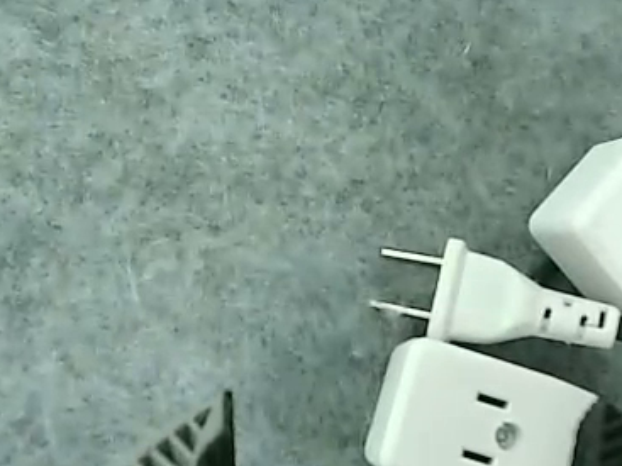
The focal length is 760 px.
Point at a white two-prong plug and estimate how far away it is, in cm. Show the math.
Position in the image: (485, 302)
Opposite edges: (489, 343), (505, 263)
Apparent size = √((505 − 489)² + (343 − 263)²) = 82 px
Real size ≈ 1.8 cm
Depth = focal length × real size / apparent size = 760 × 1.8 / 82 = 16.7 cm
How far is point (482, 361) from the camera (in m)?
0.161
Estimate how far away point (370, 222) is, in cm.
18.4
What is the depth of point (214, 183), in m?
0.182
